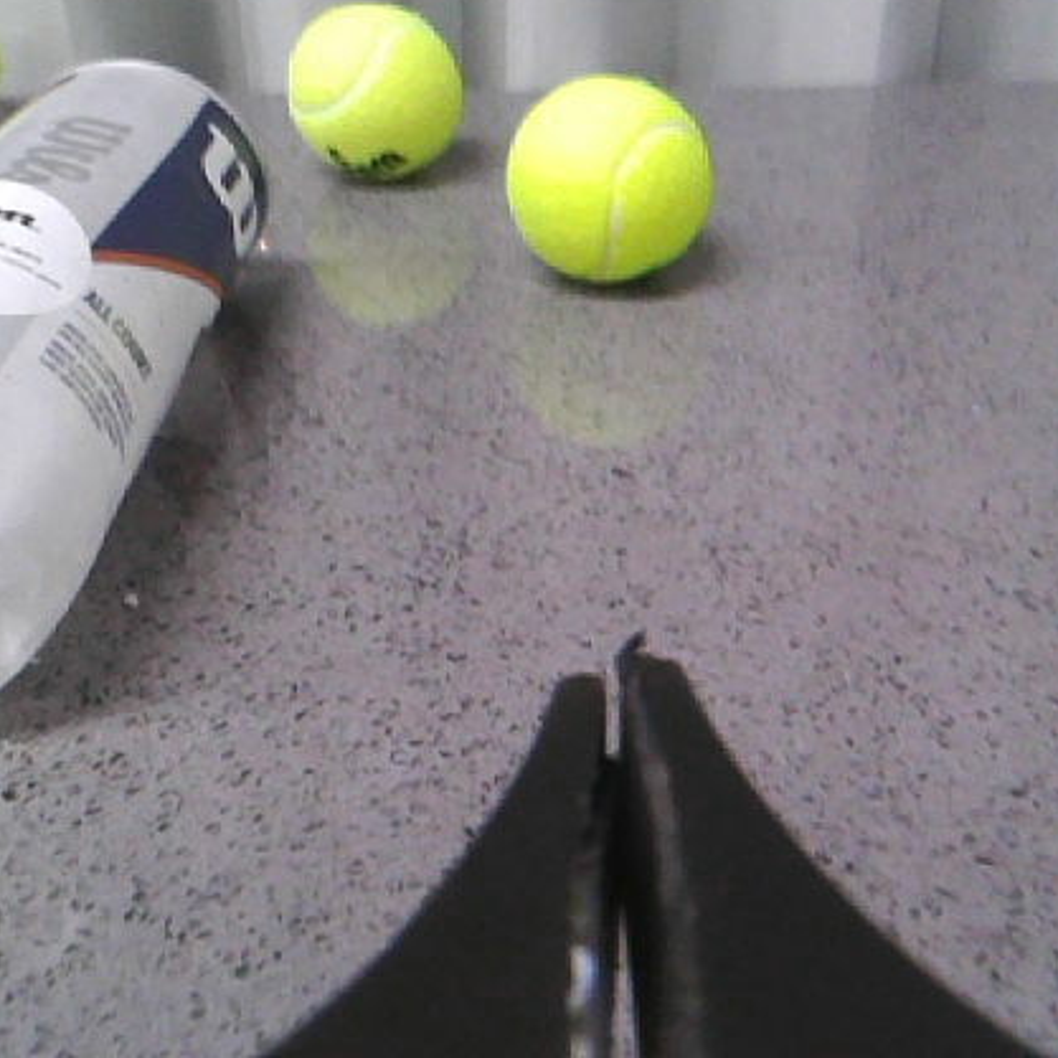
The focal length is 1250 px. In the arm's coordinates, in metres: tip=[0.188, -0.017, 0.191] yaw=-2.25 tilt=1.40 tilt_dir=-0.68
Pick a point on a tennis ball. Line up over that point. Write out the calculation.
Tennis ball: pixel (379, 92)
Spot straight below the gripper: below the picture
Gap right in the picture ≈ -0.089 m
Gap up in the picture ≈ 0.397 m
Picture right, in the arm's axes = (cos(yaw), sin(yaw)) = (cos(-2.25), sin(-2.25)) = (-0.628, -0.778)
Picture up, in the arm's axes = (-sin(yaw), cos(yaw)) = (0.778, -0.628)
Move = gap right · picture right + gap up · picture up = -0.089 · (-0.628, -0.778) + 0.397 · (0.778, -0.628) = (0.365, -0.180) m
New position = tip + move = (0.188, -0.017) + (0.365, -0.180) = (0.553, -0.197) m
Length of the move = √(0.365² + (-0.180)²) = 0.407 m
Lined up to begin with (within 0.02 m)? 0.407 ≥ 0.02, so no
